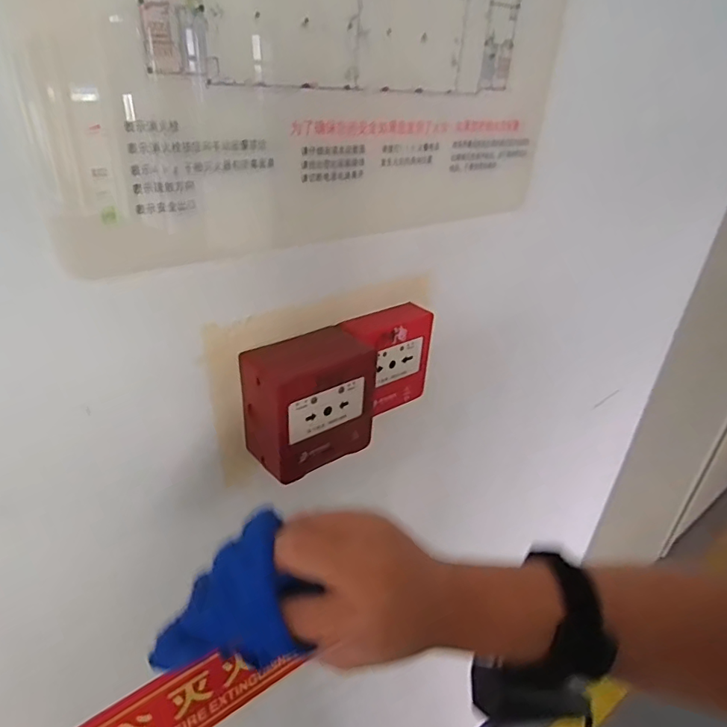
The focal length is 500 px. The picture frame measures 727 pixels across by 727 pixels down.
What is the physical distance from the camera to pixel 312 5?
30.0 cm

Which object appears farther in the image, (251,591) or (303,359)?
(303,359)

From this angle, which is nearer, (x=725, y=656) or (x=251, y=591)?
(x=251, y=591)

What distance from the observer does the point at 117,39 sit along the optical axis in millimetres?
237

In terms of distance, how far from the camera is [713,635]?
1.074 ft

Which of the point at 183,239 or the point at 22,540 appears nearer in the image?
the point at 183,239

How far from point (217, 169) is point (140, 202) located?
0.165 feet

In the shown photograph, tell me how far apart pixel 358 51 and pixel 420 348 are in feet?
0.74

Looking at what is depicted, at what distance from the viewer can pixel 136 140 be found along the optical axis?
25.8 cm

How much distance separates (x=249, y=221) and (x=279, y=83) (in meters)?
0.08

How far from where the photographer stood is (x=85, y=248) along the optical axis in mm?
259

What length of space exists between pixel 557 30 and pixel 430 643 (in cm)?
48.3

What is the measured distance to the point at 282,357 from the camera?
0.36 m

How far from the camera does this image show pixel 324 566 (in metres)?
0.24

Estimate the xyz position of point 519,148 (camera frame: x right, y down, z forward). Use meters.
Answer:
(0.136, -0.192, 0.486)

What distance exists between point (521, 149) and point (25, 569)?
54.3 cm

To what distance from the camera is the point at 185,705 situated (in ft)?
1.51

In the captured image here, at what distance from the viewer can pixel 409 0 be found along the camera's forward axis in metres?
0.35

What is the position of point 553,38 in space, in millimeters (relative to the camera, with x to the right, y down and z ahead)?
(154, -269, 458)

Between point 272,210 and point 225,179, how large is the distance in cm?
3.8

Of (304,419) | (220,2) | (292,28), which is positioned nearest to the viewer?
(220,2)

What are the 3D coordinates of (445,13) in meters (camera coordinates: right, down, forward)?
(0.053, -0.240, 0.370)

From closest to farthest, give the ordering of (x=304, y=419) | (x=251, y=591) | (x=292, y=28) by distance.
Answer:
1. (x=251, y=591)
2. (x=292, y=28)
3. (x=304, y=419)
